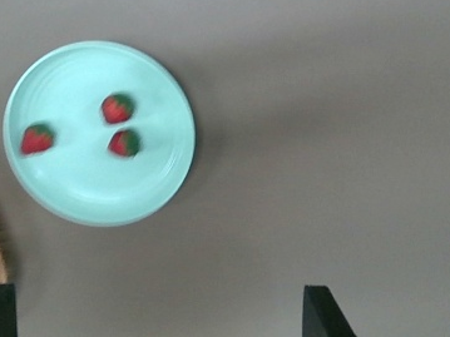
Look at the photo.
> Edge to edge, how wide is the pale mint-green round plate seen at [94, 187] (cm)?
~19.9 cm
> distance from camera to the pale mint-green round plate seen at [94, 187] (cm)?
~53.9 cm
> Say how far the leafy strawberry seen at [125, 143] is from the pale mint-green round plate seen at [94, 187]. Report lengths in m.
~0.074 m
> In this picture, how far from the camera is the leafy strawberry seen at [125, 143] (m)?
~0.503 m
